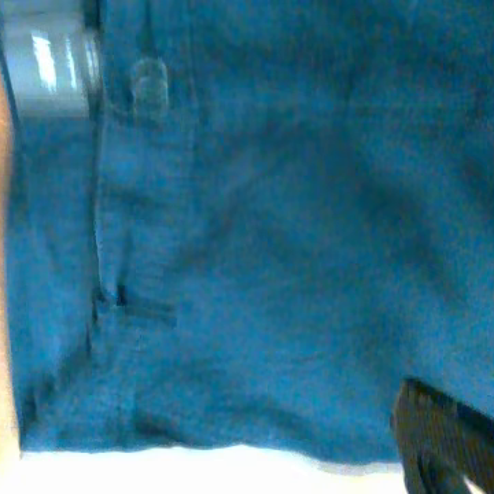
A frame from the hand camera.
Query: Tell me the gap between the fingertips and the navy cloth near <291, 247>. Tell me briefly.
Result: Distance from the claw tips to the navy cloth near <291, 247> is estimated at 16.7cm.
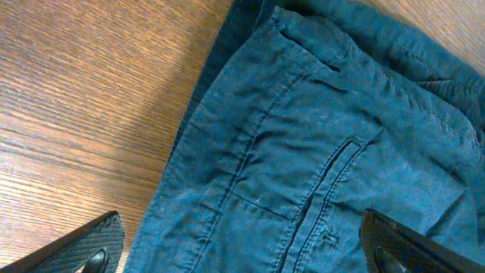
Query: Tell me the gap between the fingertips and the navy cloth near <330, 131>. Tell me briefly.
Result: Distance from the claw tips to the navy cloth near <330, 131> is estimated at 12.6cm.
